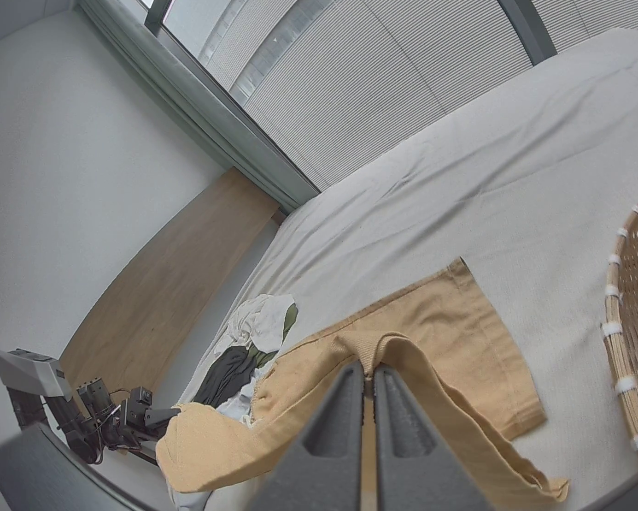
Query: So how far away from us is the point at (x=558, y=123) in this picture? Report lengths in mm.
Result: About 277 millimeters.
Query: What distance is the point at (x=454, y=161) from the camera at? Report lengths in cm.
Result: Approximately 48.8 centimeters.
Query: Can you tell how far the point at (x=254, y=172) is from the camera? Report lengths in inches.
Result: About 54.2 inches from the camera.
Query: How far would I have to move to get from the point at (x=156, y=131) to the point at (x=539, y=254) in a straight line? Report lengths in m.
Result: About 1.768 meters, straight-line.
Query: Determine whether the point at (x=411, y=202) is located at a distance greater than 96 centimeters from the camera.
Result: No
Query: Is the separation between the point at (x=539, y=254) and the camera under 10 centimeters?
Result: No
